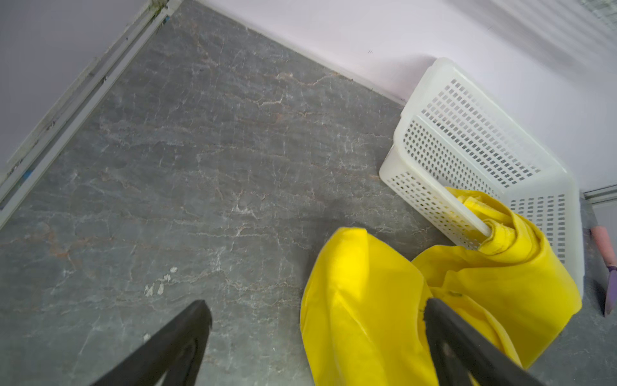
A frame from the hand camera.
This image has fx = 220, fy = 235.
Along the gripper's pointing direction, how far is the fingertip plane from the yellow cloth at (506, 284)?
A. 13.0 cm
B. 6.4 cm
A
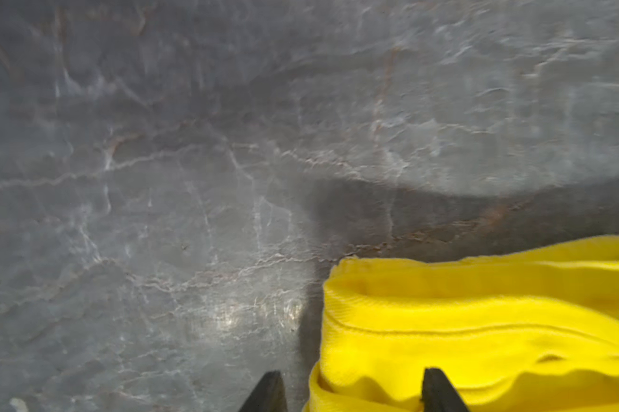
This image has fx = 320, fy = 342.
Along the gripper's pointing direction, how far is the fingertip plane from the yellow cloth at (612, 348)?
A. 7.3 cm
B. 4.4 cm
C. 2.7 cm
B
